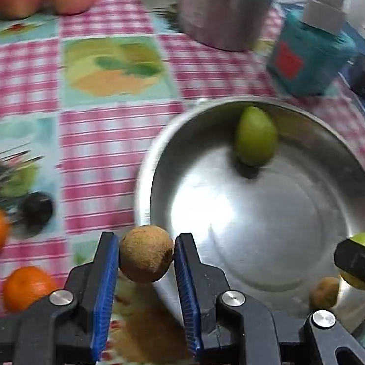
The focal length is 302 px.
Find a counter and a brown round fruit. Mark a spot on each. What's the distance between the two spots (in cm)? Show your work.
Counter: pixel (10, 76), depth ≈ 30.2 cm
Brown round fruit: pixel (145, 254), depth ≈ 12.1 cm
Offset across the image ≈ 19.8 cm
Depth offset = 30.2 − 12.1 = 18.1 cm
Total distance = √(offset across the image² + depth offset²) = √(19.8² + 18.1²) = 26.8 cm
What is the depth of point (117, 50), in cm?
33.9
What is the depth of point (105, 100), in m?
0.29
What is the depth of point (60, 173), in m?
0.25
